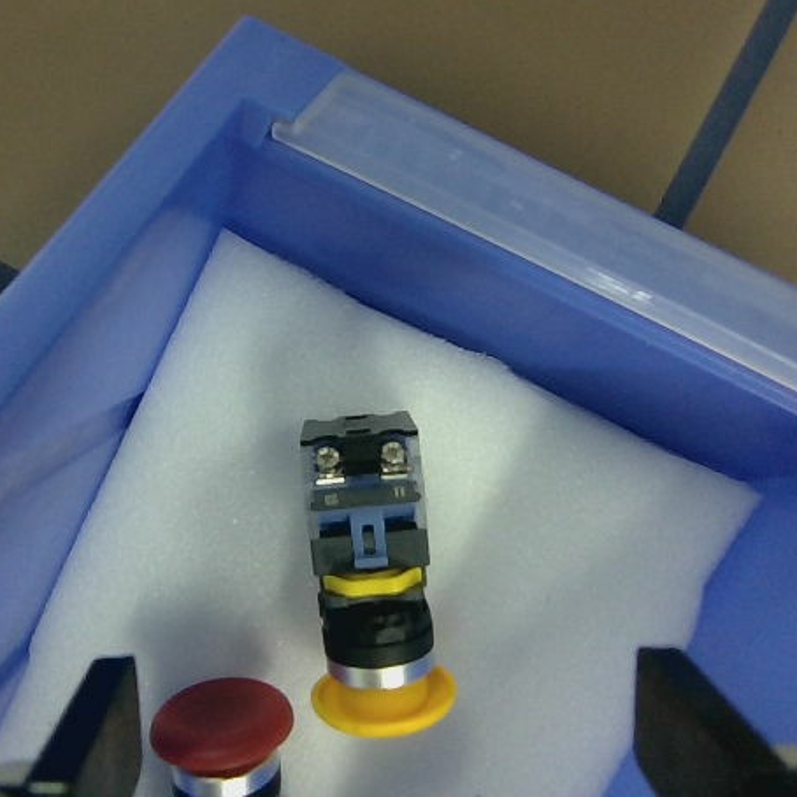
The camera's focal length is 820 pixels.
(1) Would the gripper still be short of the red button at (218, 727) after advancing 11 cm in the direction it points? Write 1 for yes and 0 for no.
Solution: 0
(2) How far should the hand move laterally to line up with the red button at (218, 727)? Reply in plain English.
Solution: 3.9 cm to the left, roughly.
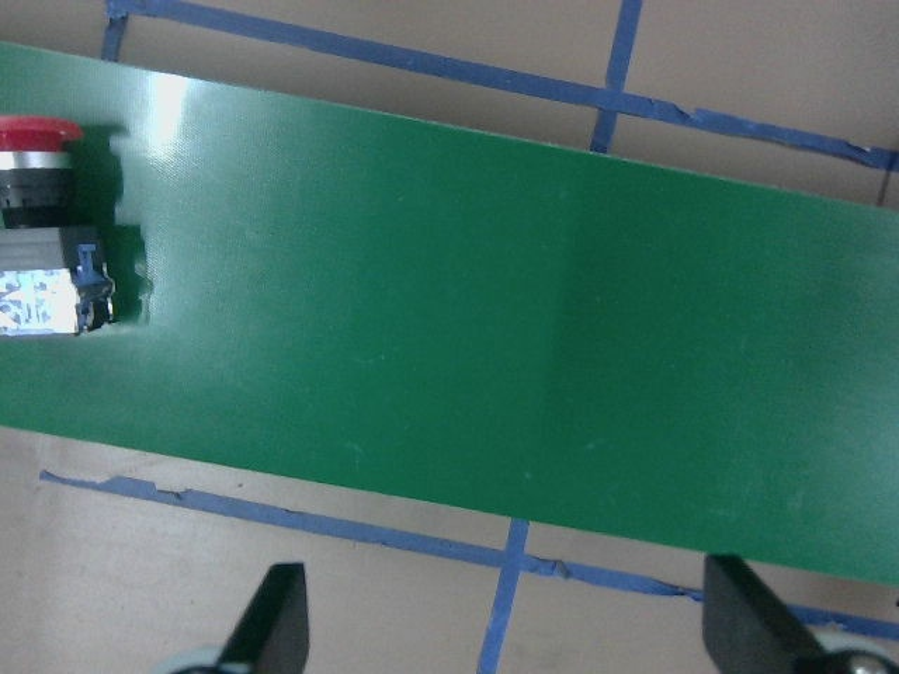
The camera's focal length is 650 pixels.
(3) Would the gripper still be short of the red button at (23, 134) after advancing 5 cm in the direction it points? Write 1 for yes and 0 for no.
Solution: 1
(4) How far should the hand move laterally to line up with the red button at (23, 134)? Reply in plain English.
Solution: 16.7 cm to the left, roughly.
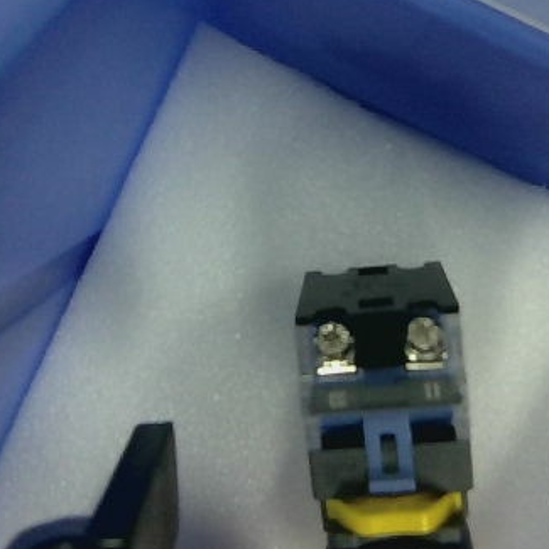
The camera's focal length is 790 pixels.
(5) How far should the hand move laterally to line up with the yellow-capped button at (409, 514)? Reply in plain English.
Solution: 0.6 cm to the right, roughly.
